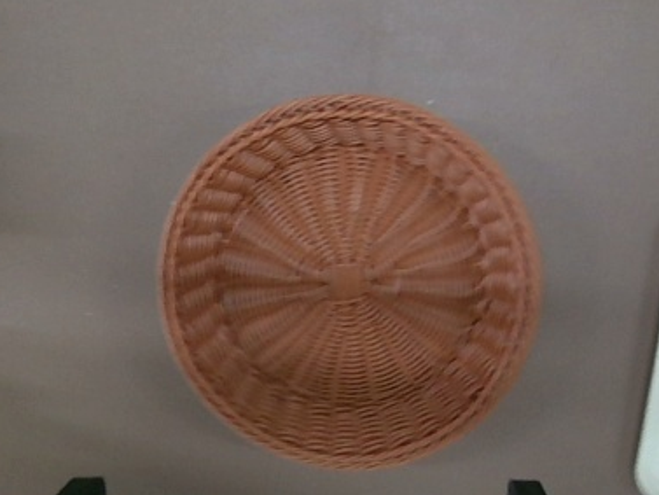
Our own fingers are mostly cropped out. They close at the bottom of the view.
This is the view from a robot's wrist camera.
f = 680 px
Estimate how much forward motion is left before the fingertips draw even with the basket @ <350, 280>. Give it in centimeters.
The basket @ <350, 280> is 39.8 centimeters ahead.
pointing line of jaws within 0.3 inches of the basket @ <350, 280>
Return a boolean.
False
